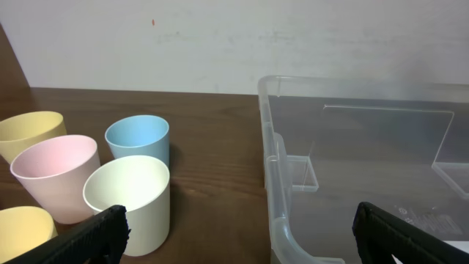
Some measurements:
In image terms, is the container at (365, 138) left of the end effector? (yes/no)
no
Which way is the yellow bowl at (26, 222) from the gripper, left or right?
Easy: left.
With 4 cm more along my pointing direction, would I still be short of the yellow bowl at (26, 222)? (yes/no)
yes
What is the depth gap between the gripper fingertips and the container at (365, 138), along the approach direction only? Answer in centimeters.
Close to 26 cm.
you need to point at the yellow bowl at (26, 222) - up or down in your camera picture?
Camera frame says down.
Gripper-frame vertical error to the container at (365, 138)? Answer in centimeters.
The gripper should go 10 cm down.
